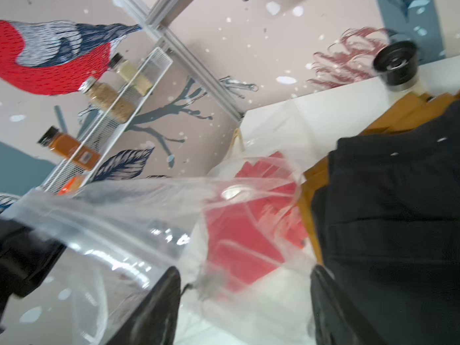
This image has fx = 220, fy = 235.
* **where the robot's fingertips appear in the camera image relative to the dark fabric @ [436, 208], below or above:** below
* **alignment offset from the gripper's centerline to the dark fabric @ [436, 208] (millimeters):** 182 to the right; 52 down
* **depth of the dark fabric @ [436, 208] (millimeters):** 209
